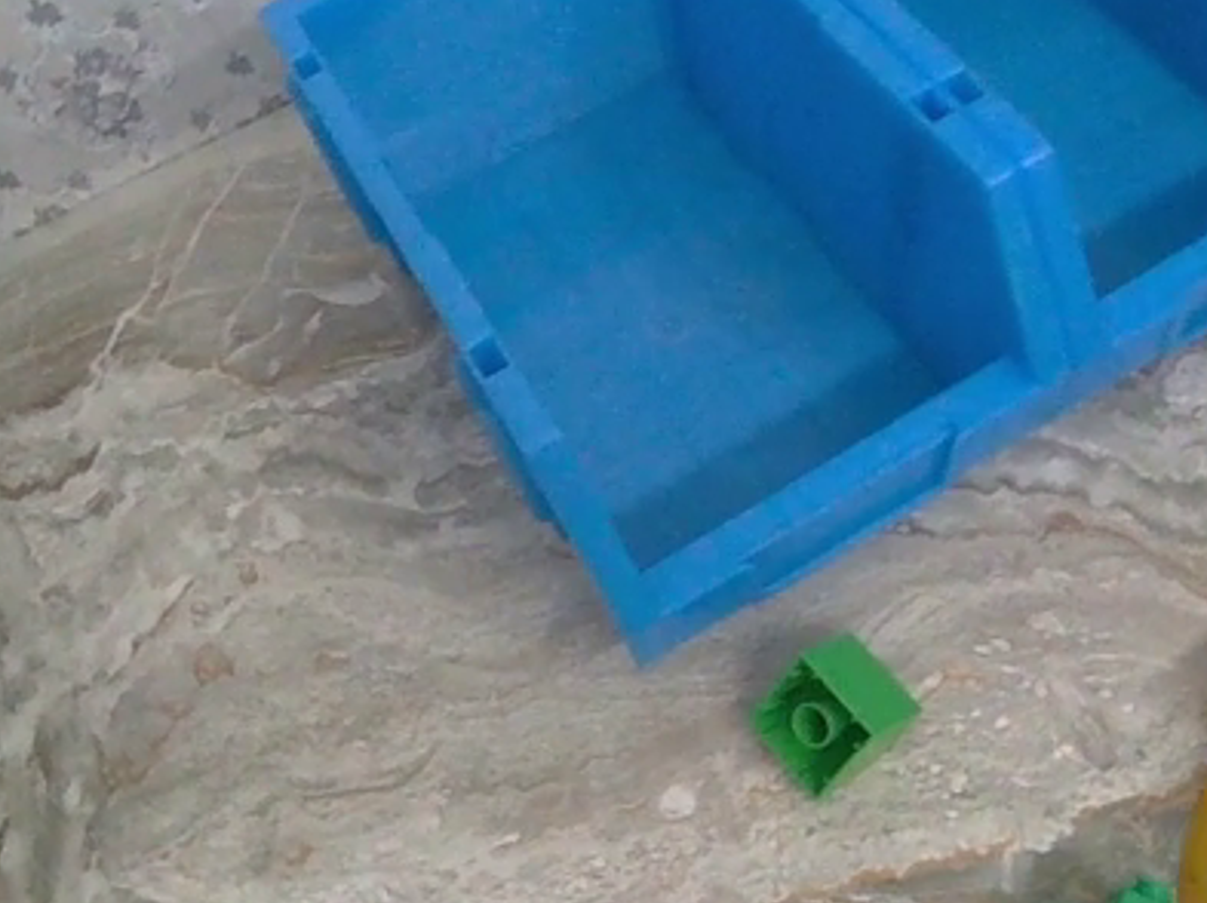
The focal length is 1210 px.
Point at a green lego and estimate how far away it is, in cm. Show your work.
Position in the image: (836, 711)
Endpoints: (785, 761), (882, 663)
Size in pixels = sqrt((882 - 785)**2 + (761 - 663)**2) = 138 px
True size ~ 4.1 cm
Distance = focal length * true size / size in pixels = 1210 * 4.1 / 138 = 35.9 cm
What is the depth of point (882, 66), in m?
0.344
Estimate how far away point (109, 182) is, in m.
0.556
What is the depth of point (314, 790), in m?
0.389
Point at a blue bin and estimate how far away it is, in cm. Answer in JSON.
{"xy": [913, 75], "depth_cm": 33.9}
